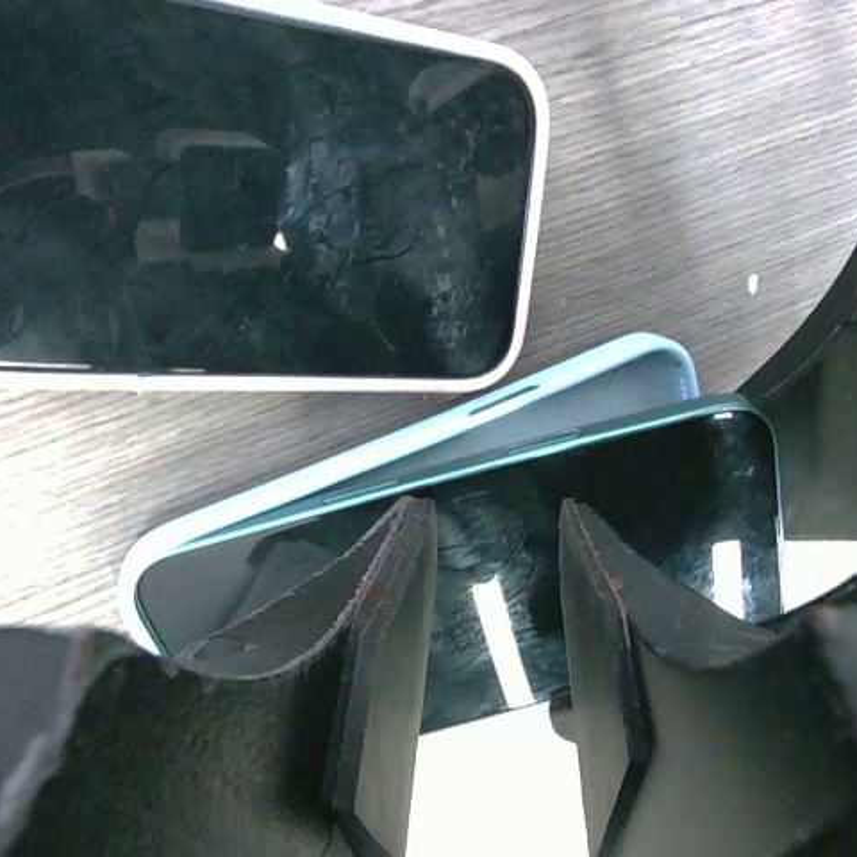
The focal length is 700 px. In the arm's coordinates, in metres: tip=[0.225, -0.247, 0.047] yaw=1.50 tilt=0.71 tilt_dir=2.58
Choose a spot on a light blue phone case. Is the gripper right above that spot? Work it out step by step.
Light blue phone case: at (475, 420)
Spot straight below the gripper: (481, 505)
Error right in the picture ≈ 0.008 m
Error up in the picture ≈ 0.014 m
Picture right, in the arm's axes = (cos(yaw), sin(yaw)) = (cos(1.50), sin(1.50)) = (0.071, 0.997)
Picture up, in the arm's axes = (-sin(yaw), cos(yaw)) = (-0.997, 0.071)
Move = error right × picture right + error up × picture up = 0.008 × (0.071, 0.997) + 0.014 × (-0.997, 0.071) = (-0.013, 0.009) m
New position = tip + move = (0.225, -0.247) + (-0.013, 0.009) = (0.212, -0.238) m
Distance to move = √((-0.013)² + 0.009²) = 0.016 m
Lined up (within 0.02 m)? 0.016 < 0.02, so yes
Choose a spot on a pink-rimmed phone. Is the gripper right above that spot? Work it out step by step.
Pink-rimmed phone: at (240, 197)
Spot straight below the gripper: (481, 505)
Error right in the picture ≈ -0.044 m
Error up in the picture ≈ 0.065 m
Picture right, in the arm's axes = (cos(yaw), sin(yaw)) = (cos(1.50), sin(1.50)) = (0.071, 0.997)
Picture up, in the arm's axes = (-sin(yaw), cos(yaw)) = (-0.997, 0.071)
Move = error right × picture right + error up × picture up = -0.044 × (0.071, 0.997) + 0.065 × (-0.997, 0.071) = (-0.068, -0.039) m
New position = tip + move = (0.225, -0.247) + (-0.068, -0.039) = (0.157, -0.286) m
Distance to move = √((-0.068)² + (-0.039)²) = 0.078 m
Lined up (within 0.02 m)? 0.078 ≥ 0.02, so no
